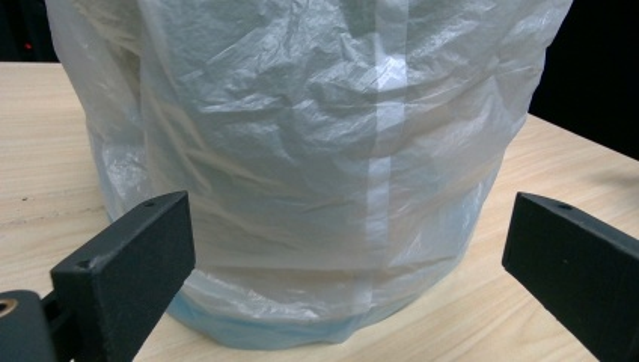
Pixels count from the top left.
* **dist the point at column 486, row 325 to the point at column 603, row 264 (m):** 0.151
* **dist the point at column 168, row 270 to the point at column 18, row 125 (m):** 0.329
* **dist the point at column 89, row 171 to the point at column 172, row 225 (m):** 0.230
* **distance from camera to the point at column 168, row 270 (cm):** 7.6
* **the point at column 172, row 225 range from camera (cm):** 7.7
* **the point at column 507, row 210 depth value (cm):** 30.3
